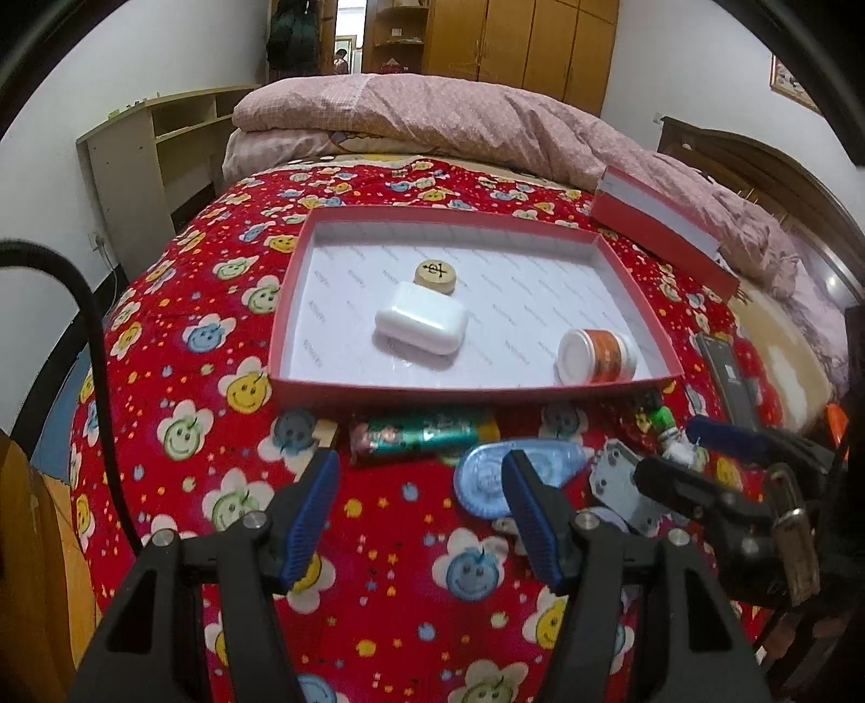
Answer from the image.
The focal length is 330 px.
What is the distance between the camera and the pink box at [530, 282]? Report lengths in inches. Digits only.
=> 10
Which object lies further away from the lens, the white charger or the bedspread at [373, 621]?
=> white charger
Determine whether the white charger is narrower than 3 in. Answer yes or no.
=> yes
